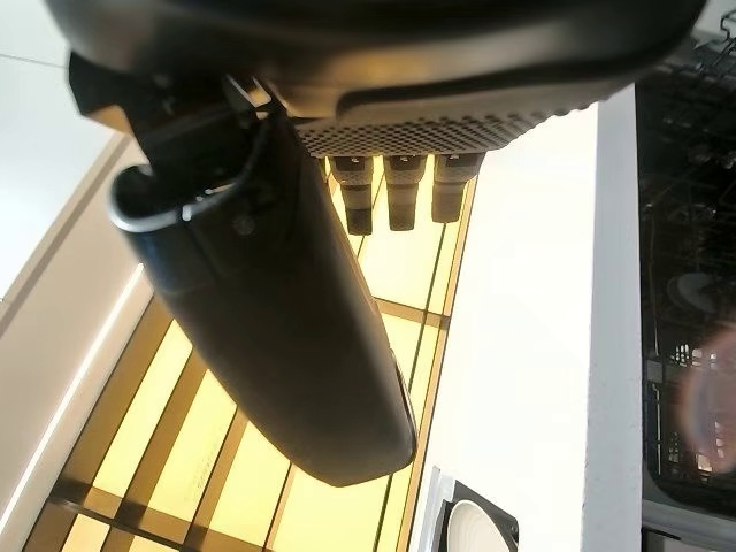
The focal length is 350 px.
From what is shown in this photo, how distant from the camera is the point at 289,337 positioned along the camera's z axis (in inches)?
2.47

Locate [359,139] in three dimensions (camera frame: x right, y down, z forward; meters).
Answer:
(-0.002, -0.031, 0.073)

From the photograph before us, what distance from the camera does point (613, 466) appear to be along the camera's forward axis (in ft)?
0.874

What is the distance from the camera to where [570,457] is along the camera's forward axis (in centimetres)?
27.9

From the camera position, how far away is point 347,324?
68 mm

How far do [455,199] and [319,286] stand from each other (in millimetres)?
91

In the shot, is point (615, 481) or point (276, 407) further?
point (615, 481)

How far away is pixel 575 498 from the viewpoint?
26.1 cm

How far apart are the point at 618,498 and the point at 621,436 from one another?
4.6 centimetres

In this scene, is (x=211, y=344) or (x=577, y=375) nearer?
(x=211, y=344)

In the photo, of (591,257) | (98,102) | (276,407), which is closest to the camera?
(98,102)

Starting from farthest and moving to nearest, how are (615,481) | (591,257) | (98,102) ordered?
(591,257)
(615,481)
(98,102)

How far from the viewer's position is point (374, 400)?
0.081 m

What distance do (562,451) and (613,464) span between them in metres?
0.035

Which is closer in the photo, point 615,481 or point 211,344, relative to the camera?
point 211,344

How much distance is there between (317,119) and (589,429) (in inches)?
12.56

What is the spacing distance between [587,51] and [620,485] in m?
0.323

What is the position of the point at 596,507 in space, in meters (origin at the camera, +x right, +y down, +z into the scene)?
(0.166, 0.158, 0.253)

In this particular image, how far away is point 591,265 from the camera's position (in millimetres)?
355

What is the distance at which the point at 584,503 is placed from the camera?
0.254 meters

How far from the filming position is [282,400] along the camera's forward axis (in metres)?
0.071

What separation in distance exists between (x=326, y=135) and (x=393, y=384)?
2.28 inches

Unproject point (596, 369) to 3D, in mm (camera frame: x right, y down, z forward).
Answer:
(198, 69, 301)
